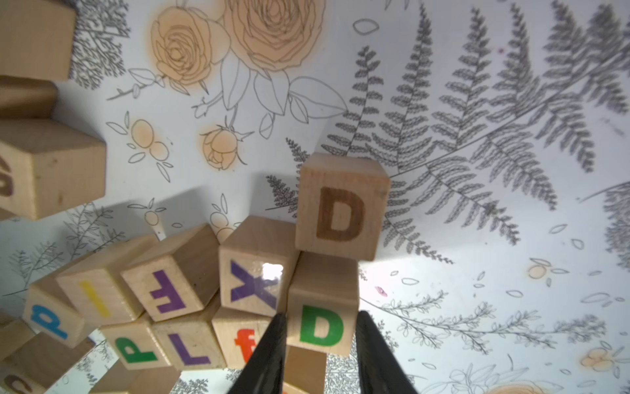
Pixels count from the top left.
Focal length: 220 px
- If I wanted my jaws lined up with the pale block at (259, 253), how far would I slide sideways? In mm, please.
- 24 mm left
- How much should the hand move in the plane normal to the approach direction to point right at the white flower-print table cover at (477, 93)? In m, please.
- 0.061 m right, 0.084 m up
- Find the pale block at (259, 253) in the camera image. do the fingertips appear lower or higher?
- lower
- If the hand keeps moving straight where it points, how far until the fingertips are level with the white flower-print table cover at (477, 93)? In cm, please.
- ~3.1 cm
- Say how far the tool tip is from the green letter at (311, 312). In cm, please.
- ~0.9 cm
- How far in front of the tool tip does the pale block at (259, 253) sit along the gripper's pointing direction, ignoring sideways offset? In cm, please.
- ~0.6 cm
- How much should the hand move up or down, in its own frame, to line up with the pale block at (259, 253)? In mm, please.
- 31 mm up
